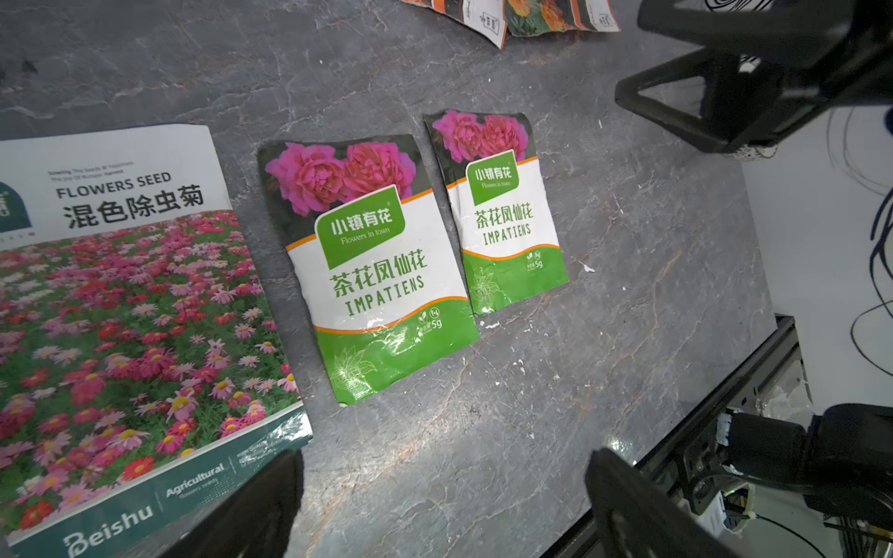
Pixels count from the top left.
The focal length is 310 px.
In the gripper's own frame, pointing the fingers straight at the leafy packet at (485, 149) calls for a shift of 3.4 centimetres to the right and 6.4 centimetres up.
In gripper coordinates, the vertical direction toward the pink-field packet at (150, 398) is down.
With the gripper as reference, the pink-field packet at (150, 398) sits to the left.
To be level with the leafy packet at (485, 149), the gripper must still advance 20.6 centimetres.
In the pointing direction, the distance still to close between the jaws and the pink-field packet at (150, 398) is 4.5 centimetres.
